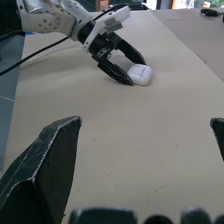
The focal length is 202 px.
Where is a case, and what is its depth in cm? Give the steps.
Pixel: (139, 73)
Edges: (128, 71), (151, 76)
Span in pixels = √((151 - 128)² + (76 - 71)²) = 24 px
Actual span ≈ 4.4 cm
Depth = focal length × actual span / span in pixels = 202 × 4.4 / 24 = 37.0 cm
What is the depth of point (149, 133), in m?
0.288
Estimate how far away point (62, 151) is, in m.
0.077
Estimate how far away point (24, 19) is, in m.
0.327
